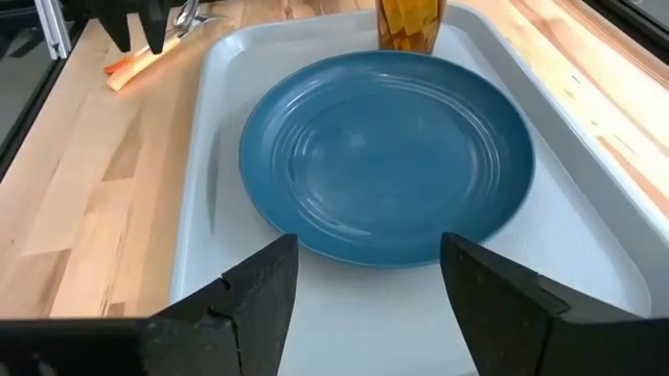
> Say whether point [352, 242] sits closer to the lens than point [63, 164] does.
Yes.
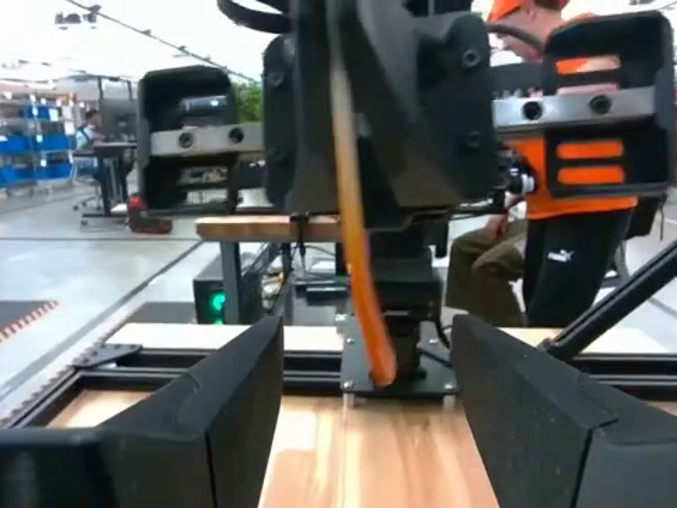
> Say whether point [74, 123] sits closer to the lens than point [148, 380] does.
No.
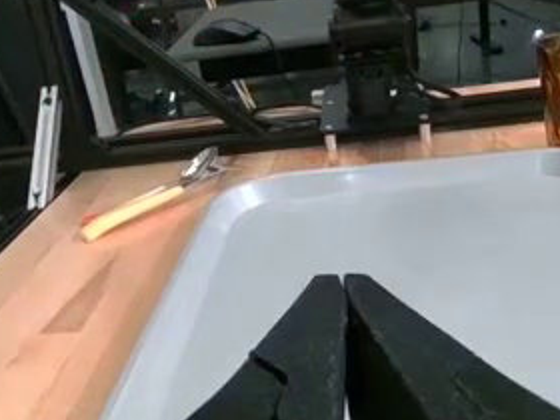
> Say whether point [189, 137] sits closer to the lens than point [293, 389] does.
No.
